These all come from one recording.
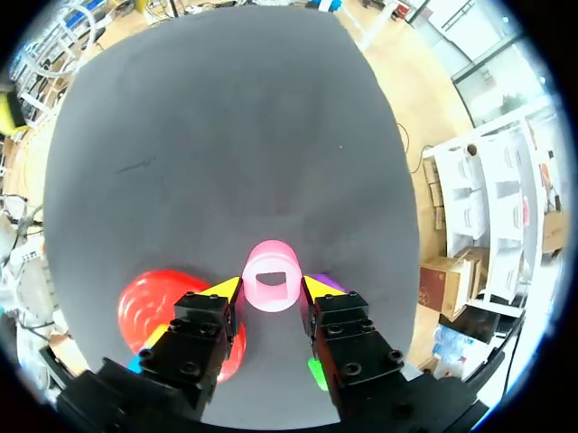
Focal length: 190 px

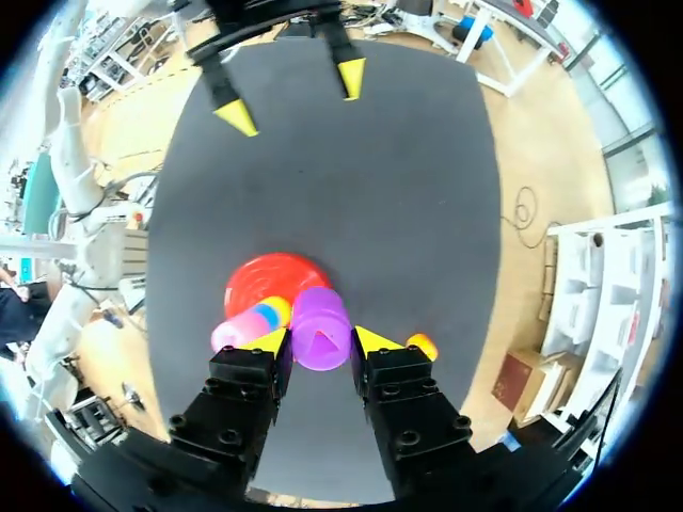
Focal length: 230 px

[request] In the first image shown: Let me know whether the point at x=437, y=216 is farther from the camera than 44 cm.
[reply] Yes
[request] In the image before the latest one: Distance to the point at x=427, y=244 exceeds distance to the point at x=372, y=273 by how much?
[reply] The point at x=427, y=244 is 83.0 cm farther back.
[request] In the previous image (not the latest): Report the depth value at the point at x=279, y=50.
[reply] It's about 21.0 cm away.
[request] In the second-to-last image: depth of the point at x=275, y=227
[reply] Its depth is about 20.1 cm.
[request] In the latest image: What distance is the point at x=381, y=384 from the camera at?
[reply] Depth: 7.6 cm.
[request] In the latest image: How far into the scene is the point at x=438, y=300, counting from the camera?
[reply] Maybe 31.1 cm.
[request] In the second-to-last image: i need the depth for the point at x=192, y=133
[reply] I'd say 19.4 cm.
